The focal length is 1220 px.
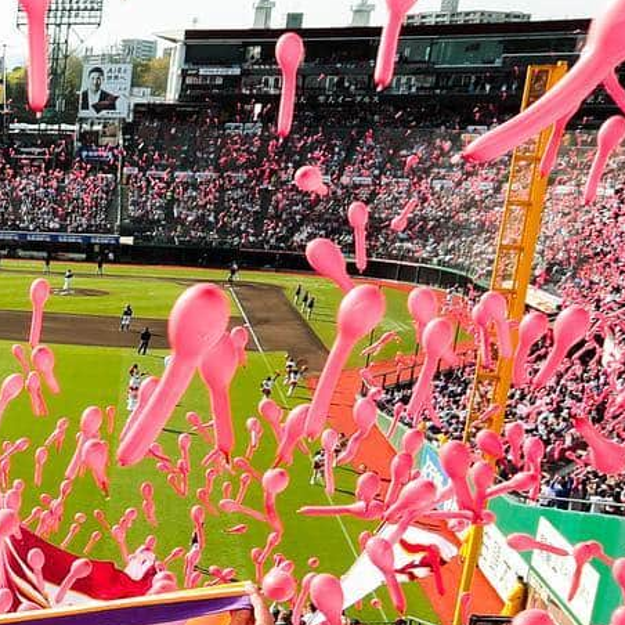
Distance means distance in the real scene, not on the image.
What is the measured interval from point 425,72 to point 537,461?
3085 cm

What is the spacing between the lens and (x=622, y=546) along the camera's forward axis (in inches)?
531

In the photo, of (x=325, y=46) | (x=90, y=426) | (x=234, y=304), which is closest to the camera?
(x=90, y=426)

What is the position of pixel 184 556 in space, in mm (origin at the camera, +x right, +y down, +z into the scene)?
(-1920, 3653, 18045)

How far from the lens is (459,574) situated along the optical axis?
54.1 ft

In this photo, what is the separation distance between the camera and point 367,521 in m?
20.8

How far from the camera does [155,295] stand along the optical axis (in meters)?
40.4

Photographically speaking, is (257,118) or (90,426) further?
(257,118)

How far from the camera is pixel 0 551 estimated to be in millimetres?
5270

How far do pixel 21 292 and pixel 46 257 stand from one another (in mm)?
9269

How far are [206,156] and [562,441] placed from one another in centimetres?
3340

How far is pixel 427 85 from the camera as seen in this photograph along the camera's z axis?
45.8 meters

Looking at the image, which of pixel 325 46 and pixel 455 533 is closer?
pixel 455 533

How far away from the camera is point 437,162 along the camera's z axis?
44.4m

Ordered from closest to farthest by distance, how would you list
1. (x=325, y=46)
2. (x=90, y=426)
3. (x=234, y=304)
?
(x=90, y=426) < (x=234, y=304) < (x=325, y=46)

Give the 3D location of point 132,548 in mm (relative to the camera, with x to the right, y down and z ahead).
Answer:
(-2830, 3683, 18829)

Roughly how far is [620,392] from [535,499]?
152 inches

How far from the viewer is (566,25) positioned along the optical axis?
44286 millimetres

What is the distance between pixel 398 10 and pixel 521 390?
16808 mm

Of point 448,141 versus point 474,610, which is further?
point 448,141

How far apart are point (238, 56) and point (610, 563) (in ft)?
134

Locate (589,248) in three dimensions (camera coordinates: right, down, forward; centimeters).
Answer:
(707, -159, 3201)

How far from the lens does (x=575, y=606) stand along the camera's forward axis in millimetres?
14135
